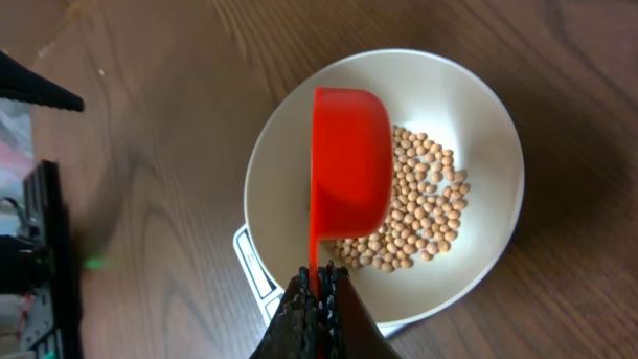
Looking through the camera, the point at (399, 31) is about 33.2 cm away.
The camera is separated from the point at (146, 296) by 38.8 cm.
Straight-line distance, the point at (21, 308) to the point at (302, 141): 47.2 cm.
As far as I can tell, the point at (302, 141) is 26.0 cm from the camera.
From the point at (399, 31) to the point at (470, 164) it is 17.2 cm.
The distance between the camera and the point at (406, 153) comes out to 25.0 cm.
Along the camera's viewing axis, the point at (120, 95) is 53.2 cm out.
